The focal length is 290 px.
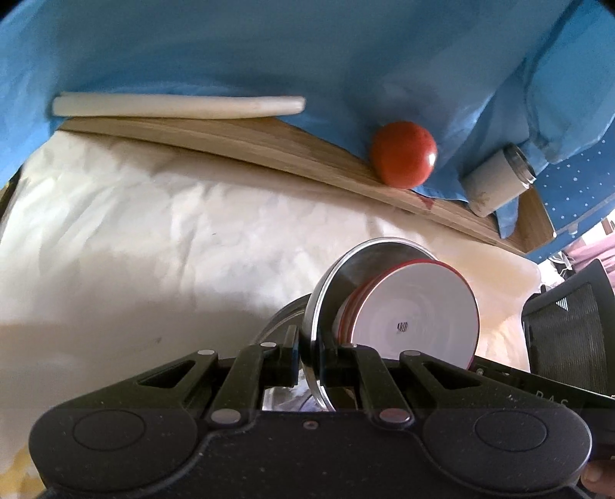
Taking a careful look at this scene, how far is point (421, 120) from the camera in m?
0.25

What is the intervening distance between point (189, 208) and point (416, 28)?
0.26 metres

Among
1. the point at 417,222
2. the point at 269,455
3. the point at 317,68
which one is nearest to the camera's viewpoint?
the point at 269,455

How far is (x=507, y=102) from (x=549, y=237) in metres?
0.25

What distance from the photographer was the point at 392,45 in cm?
18.7

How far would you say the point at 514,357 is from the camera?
0.36 m

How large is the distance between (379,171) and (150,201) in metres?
0.21

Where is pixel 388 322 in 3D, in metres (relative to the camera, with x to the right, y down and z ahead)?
(0.044, 0.033, 0.157)

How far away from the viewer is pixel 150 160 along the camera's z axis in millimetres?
228

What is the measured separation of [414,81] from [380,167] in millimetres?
92

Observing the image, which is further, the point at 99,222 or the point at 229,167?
the point at 229,167

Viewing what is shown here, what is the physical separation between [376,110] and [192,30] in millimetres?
186

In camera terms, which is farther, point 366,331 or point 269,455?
point 366,331

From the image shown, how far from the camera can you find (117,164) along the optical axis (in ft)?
0.69

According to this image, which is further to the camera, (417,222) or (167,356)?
(417,222)

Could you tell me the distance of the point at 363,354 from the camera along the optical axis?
9.6cm

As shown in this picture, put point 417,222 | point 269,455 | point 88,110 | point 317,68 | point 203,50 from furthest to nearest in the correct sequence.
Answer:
point 417,222, point 317,68, point 203,50, point 88,110, point 269,455

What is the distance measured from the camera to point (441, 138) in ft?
0.90

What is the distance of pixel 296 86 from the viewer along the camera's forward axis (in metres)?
0.23

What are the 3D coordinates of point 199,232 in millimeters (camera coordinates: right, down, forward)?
(-96, -27, 232)

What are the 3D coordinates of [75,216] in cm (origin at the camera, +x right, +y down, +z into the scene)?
(-20.1, -4.1, 18.1)

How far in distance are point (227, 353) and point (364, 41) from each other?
0.913ft

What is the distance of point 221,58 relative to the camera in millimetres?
186
